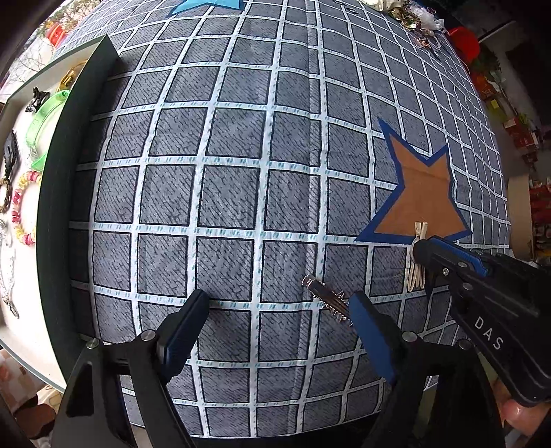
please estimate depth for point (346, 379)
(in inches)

About 5.4 in

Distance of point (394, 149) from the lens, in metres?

About 0.147 m

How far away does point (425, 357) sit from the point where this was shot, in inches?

About 1.9 in

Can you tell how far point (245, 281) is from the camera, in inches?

About 4.9 in

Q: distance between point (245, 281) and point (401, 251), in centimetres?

About 11.8 cm

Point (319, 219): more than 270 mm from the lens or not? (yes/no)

No

